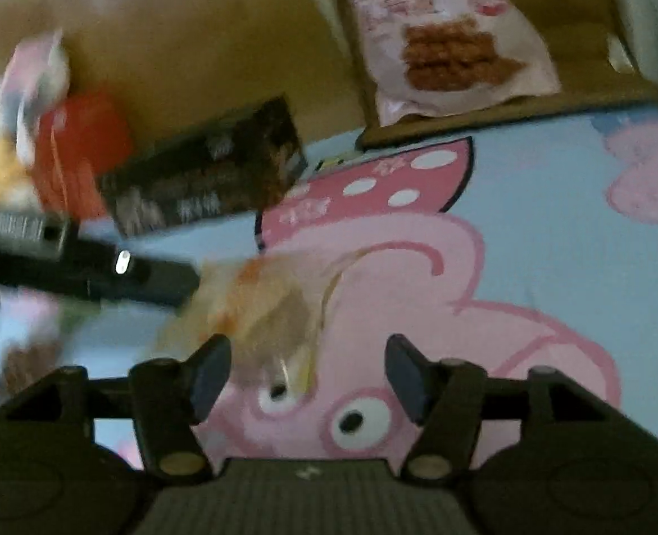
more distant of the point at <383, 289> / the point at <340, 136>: The point at <340, 136>
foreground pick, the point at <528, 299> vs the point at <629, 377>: The point at <629, 377>
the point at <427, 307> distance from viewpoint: 21.4 centimetres
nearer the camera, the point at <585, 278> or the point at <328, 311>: The point at <585, 278>
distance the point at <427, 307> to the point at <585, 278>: 8.6 centimetres
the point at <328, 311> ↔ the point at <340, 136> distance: 36.5 centimetres
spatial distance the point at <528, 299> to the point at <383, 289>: 8.2 centimetres
